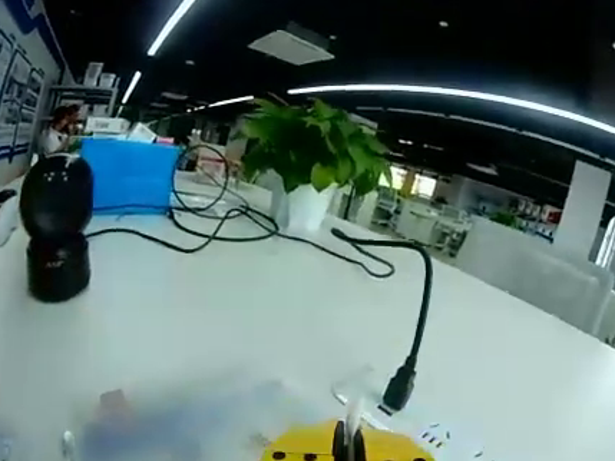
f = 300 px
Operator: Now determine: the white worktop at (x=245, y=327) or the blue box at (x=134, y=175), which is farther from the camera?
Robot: My answer is the blue box.
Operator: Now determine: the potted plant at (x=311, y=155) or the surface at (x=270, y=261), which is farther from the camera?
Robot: My answer is the potted plant at (x=311, y=155).
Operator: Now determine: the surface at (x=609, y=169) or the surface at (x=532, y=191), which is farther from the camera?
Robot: My answer is the surface at (x=532, y=191).
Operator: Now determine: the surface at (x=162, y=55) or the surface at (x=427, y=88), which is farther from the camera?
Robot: My answer is the surface at (x=162, y=55).
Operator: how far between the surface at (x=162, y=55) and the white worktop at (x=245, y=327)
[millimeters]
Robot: I'd say 6056 mm.
